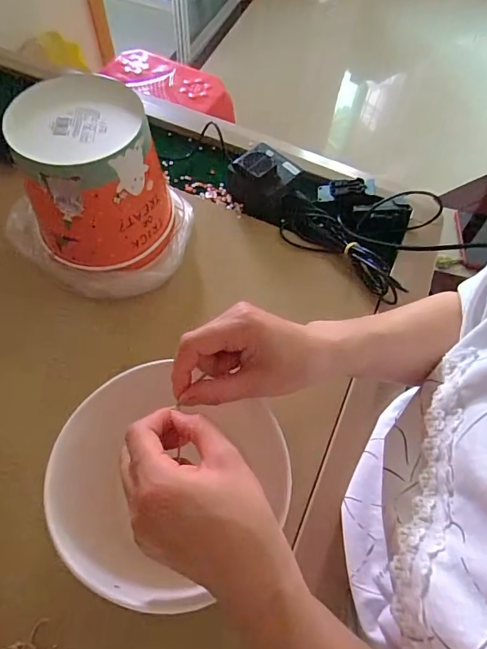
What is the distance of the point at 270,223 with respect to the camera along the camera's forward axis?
0.578 metres

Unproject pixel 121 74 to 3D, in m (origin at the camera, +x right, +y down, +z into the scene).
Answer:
(-0.282, -0.579, 0.979)

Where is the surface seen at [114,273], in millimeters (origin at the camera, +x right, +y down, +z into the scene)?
(-147, -58, 486)

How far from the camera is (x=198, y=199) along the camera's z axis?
589 millimetres

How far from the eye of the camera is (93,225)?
0.428 meters

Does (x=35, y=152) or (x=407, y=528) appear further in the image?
(x=35, y=152)

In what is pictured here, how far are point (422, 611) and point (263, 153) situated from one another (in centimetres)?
50.8

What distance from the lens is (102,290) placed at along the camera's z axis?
49.5cm

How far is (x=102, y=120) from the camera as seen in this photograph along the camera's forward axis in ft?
1.358

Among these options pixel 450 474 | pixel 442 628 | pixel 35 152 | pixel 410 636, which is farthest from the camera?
pixel 35 152

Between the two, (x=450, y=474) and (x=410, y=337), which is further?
(x=410, y=337)

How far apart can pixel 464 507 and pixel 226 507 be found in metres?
0.163

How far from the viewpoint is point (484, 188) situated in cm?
107.4

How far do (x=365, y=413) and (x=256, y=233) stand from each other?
0.860ft

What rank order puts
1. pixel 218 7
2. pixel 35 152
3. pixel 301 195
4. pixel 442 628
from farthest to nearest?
pixel 218 7, pixel 301 195, pixel 35 152, pixel 442 628

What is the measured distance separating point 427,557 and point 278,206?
16.85 inches

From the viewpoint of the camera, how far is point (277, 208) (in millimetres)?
575

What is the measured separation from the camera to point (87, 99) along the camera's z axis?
0.425 meters

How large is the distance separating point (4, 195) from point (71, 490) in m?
0.460

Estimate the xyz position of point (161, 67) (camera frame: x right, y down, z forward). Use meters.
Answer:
(-0.188, -0.591, 0.972)

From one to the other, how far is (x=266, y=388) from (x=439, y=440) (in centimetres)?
14.2

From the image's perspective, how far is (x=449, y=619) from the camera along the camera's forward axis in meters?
0.246
